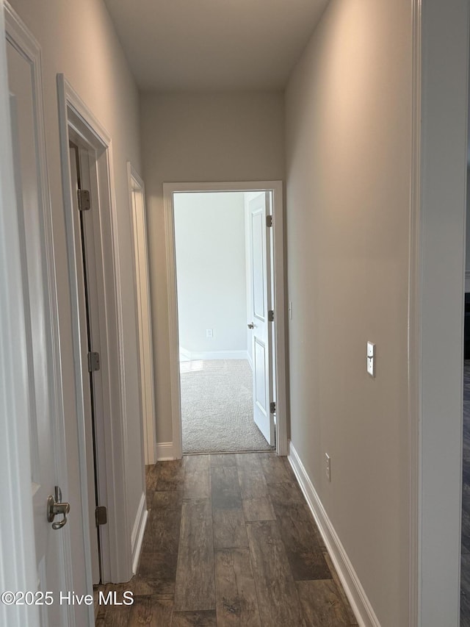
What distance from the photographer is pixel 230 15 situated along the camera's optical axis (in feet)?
8.19

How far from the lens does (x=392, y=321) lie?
64.9 inches

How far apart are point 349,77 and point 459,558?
1788 millimetres

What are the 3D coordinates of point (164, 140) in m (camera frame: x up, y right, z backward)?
(1.24, -0.51, -3.65)

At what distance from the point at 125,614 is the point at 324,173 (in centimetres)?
220

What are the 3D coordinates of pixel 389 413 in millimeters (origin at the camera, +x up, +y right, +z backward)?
(-335, 519, -1705)

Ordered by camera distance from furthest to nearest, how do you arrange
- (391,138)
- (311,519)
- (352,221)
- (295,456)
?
1. (295,456)
2. (311,519)
3. (352,221)
4. (391,138)

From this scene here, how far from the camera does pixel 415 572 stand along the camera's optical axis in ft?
4.88

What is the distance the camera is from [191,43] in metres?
2.79

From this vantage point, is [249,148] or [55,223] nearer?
[55,223]

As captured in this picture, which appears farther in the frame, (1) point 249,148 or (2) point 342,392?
(1) point 249,148

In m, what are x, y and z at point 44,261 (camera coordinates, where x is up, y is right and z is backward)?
(0.13, -0.49, -1.30)

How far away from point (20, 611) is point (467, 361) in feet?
24.7

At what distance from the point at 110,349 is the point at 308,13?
74.3 inches

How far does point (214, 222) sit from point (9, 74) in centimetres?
672

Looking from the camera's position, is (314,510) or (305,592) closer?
(305,592)

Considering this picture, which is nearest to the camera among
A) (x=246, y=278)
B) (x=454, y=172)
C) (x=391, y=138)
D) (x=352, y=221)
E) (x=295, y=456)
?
(x=454, y=172)

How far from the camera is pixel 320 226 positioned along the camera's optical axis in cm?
263

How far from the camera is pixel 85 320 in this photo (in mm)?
2221

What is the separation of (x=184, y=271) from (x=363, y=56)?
6042mm

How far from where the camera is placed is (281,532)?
2.76m

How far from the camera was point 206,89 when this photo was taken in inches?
140

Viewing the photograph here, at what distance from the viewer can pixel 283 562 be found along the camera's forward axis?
247 cm
